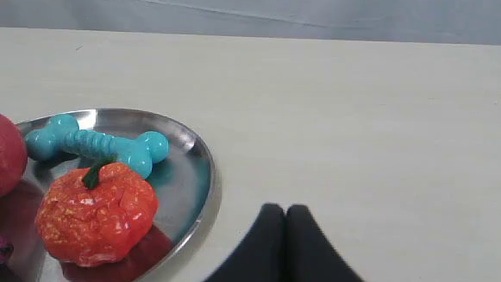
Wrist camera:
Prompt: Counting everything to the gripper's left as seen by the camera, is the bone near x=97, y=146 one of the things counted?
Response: yes

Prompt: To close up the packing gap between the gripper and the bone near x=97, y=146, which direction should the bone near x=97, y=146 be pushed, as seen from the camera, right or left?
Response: right

